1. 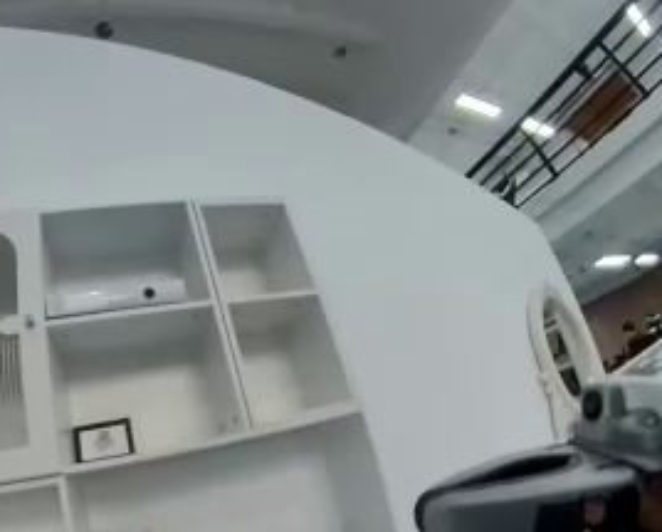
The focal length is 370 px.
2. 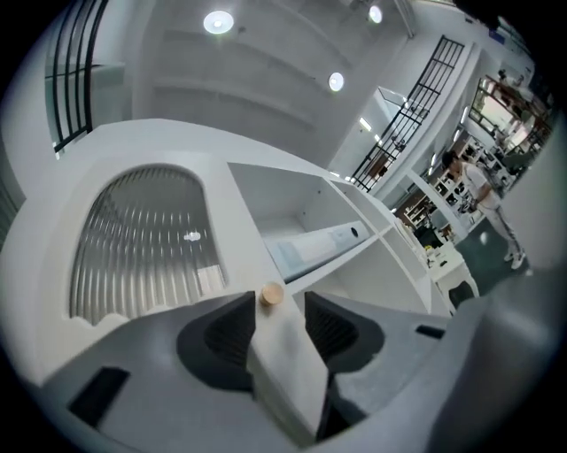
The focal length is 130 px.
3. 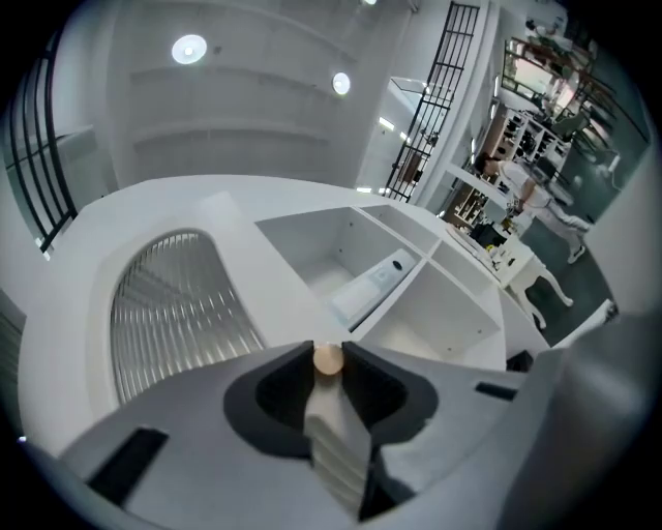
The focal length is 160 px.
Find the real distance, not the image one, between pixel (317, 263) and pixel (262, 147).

4.29 m

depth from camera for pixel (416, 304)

0.47 m

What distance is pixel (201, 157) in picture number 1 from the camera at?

1.43 m

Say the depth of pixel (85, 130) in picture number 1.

1.25 m

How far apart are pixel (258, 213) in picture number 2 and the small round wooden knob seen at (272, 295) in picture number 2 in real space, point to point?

0.39 m

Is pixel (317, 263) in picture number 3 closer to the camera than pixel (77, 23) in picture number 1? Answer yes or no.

yes

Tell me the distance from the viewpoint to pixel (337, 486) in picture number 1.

0.95 m

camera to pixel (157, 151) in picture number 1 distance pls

1.34 m

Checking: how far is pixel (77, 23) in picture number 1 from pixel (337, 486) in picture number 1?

4.69 m

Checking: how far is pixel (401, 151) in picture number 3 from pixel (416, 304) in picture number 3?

4.78 m

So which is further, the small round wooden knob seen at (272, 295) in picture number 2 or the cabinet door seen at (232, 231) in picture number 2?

the cabinet door

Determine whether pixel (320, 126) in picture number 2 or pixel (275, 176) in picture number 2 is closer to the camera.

pixel (275, 176) in picture number 2

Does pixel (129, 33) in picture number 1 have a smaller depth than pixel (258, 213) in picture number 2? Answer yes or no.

no

